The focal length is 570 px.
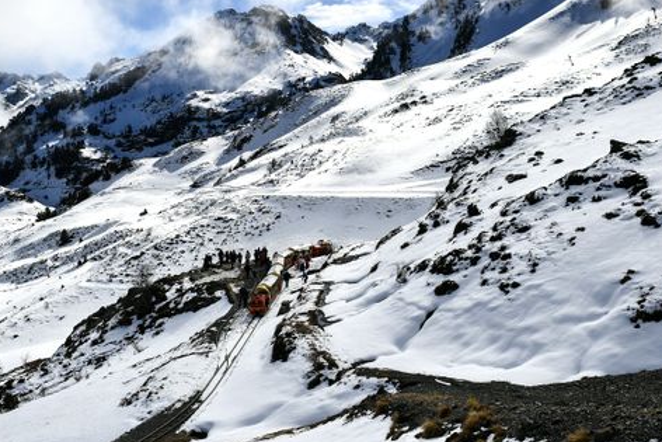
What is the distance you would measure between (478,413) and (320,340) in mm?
14325

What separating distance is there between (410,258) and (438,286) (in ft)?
22.4

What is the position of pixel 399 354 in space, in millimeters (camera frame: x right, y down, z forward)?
(2916, 5706, 24258)

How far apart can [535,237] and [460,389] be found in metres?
9.58

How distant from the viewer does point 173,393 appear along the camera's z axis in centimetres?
2901

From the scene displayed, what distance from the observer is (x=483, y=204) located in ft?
112

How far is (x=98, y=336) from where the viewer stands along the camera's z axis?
4834 centimetres

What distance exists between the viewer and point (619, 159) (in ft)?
91.0

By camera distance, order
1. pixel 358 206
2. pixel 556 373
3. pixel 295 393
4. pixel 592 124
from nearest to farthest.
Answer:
pixel 556 373, pixel 295 393, pixel 592 124, pixel 358 206

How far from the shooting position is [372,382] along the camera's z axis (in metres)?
21.9

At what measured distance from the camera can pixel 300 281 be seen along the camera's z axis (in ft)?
155

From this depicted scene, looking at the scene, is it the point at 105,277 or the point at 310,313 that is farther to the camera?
the point at 105,277

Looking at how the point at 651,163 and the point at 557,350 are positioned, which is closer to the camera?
the point at 557,350

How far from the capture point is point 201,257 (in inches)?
2773

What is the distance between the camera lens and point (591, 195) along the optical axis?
26.3 meters

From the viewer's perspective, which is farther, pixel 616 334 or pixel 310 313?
pixel 310 313

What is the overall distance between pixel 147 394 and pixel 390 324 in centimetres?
1287

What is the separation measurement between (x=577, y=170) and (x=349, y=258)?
72.2ft

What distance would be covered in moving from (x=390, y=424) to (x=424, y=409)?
116 centimetres

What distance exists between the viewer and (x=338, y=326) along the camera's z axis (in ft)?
97.6

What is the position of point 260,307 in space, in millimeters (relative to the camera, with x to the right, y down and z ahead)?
(-4938, 6067, 39634)

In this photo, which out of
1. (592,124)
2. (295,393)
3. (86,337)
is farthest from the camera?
(86,337)

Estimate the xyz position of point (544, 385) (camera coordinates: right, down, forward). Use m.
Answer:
(6.40, 4.91, 16.88)
